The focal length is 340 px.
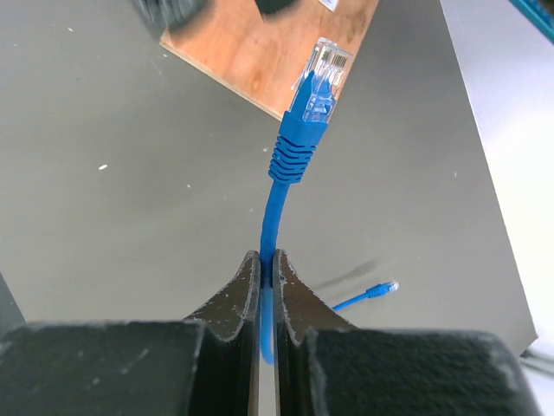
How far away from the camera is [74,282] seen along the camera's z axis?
1.114ft

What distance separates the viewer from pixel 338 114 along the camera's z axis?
46.5cm

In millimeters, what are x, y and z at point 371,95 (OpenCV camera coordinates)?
(137, -166, 489)

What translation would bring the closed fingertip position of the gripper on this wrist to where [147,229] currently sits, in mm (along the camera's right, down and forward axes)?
(-137, 0, 219)

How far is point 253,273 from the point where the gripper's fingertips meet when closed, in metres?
0.035

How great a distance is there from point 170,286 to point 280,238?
0.469 ft

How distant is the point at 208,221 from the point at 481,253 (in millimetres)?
483

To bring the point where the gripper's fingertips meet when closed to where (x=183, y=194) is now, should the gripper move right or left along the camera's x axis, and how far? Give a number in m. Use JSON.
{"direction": "left", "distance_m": 0.102}

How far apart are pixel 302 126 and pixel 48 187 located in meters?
0.328

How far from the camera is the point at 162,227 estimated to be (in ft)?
1.229

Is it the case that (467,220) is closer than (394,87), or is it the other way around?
(394,87)

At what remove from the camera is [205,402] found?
3.1 centimetres

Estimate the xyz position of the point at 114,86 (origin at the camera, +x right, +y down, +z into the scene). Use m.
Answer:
(-0.172, -0.132, 0.357)

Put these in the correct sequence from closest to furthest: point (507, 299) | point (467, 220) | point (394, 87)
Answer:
point (394, 87) → point (467, 220) → point (507, 299)

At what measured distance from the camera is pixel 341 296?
0.466 m

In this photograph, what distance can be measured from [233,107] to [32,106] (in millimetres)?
204

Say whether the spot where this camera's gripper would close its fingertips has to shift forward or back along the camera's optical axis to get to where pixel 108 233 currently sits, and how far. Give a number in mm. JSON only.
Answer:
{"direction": "forward", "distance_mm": 204}

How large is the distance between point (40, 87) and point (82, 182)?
0.099 m

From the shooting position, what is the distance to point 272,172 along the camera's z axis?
0.374ft

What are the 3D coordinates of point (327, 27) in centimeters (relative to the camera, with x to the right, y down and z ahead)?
(6.8, -24.6, 45.3)

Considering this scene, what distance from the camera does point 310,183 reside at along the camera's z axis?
44.8 cm

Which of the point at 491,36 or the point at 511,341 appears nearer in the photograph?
the point at 491,36

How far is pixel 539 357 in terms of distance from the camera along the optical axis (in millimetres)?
656

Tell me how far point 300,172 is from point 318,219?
0.345 m

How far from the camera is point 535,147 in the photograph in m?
0.532

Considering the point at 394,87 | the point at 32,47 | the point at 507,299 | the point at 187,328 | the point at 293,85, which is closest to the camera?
the point at 187,328

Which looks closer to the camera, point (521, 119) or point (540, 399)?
point (521, 119)
